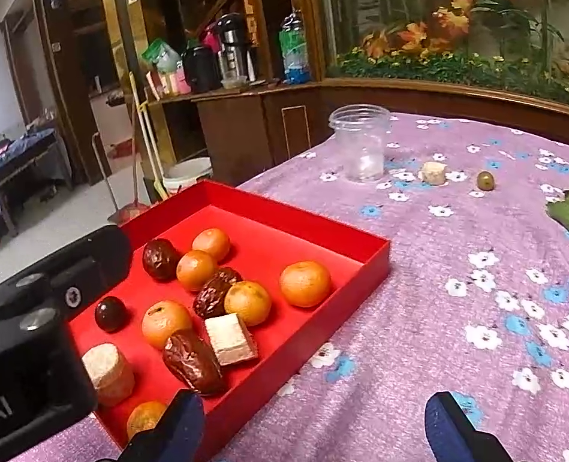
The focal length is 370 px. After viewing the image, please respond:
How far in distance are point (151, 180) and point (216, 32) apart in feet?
3.363

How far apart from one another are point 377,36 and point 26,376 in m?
1.545

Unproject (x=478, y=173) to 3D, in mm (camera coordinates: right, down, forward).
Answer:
(257, -87, 445)

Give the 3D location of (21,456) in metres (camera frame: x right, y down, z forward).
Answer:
(-0.195, 0.147, 0.175)

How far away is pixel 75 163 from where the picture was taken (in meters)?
3.331

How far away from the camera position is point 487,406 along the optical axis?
0.172m

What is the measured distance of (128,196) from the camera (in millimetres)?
2746

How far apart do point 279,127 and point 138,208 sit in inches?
45.99

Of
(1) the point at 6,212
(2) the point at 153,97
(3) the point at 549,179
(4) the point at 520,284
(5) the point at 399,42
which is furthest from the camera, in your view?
(1) the point at 6,212

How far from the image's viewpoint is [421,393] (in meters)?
0.189

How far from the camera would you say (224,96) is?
1.560 metres

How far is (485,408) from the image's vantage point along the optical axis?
172mm

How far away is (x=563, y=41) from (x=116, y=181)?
3.402 meters

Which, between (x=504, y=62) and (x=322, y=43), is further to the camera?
(x=322, y=43)

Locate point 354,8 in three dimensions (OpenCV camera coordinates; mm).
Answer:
(260, -934, 1299)

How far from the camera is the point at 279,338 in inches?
9.62

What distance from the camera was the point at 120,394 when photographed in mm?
207

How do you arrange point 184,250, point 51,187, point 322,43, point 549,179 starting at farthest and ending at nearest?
point 51,187 > point 322,43 > point 549,179 > point 184,250

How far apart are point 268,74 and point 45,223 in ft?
7.976

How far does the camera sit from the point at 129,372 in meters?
0.216

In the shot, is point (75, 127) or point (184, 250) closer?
point (184, 250)

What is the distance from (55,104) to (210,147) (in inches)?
95.28

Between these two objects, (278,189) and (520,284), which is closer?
(520,284)
